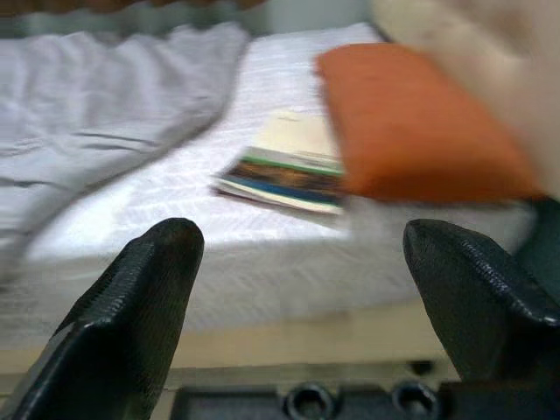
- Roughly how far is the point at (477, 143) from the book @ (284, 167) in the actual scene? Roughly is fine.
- around 28 centimetres
